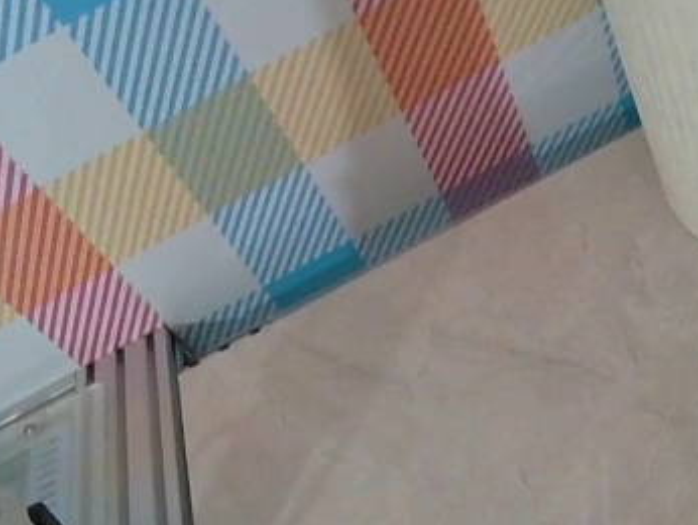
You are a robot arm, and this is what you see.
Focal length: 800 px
[request] How far away does the surface at 118,130 sit from the point where this was shot in metres? Answer in a sentence.
[reply] Along the camera's viewing axis, the surface at 118,130 is 0.589 meters out.
[request] Let me know the depth of the surface at 83,515. [metres] Answer in a sentence.
[reply] The surface at 83,515 has a depth from the camera of 0.582 meters.
[request] What distance is the surface at 549,449 from the camera at in metres? Answer in a sentence.
[reply] In this image, the depth of the surface at 549,449 is roughly 0.451 meters.
[request] The surface at 588,75 to the surface at 118,130, how far in metres? Reply in plain English.
[reply] Straight-line distance, the surface at 588,75 to the surface at 118,130: 0.371 meters.
[request] distance from camera to the surface at 17,293 in metres? Answer in a sentence.
[reply] The depth of the surface at 17,293 is 0.650 meters.
[request] I want to know how far the surface at 17,293 is from the surface at 626,354. [metres] Reply in plain English.
[reply] Straight-line distance, the surface at 17,293 to the surface at 626,354: 0.467 meters.
